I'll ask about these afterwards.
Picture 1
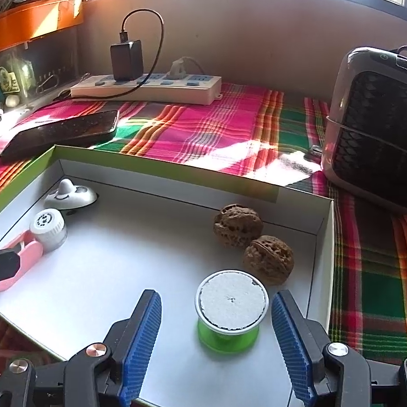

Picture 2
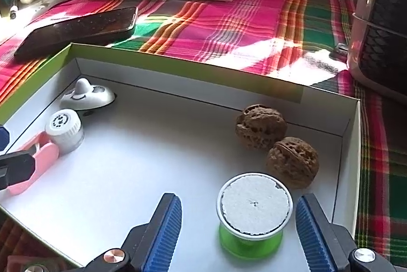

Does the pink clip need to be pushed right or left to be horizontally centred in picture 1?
Right
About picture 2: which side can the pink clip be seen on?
Left
